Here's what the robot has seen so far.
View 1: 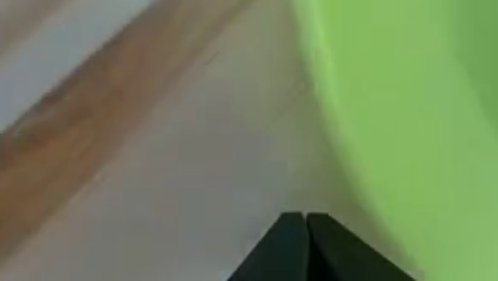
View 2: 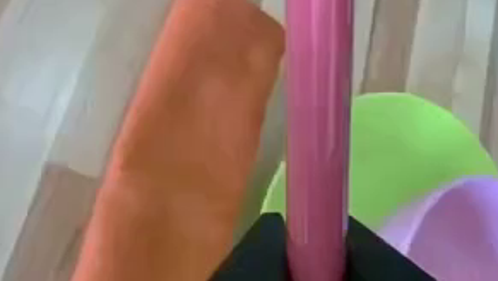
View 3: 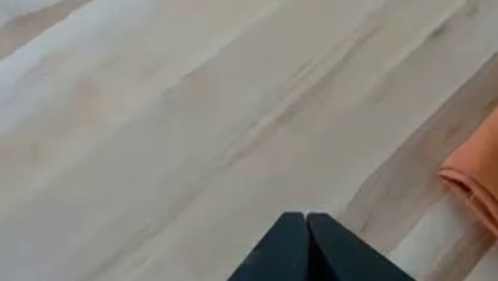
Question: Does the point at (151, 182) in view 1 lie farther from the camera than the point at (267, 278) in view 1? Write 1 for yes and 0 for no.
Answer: 1

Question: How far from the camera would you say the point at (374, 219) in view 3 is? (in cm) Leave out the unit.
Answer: 36.1

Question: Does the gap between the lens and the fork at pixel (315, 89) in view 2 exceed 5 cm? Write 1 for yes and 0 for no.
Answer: 1

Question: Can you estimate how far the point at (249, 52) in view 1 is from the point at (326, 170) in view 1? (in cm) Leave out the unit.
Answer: 3.0

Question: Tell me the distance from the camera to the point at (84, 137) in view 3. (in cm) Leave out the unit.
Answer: 36.2

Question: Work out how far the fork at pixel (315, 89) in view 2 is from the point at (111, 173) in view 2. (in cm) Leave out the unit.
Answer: 21.7

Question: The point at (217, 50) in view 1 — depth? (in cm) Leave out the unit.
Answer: 10.1

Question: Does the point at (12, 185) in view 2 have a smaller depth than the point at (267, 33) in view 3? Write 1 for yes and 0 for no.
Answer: 1

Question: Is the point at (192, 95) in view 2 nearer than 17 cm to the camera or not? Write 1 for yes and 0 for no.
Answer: 0

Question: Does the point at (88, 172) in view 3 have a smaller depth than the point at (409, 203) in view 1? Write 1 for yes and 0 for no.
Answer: 0

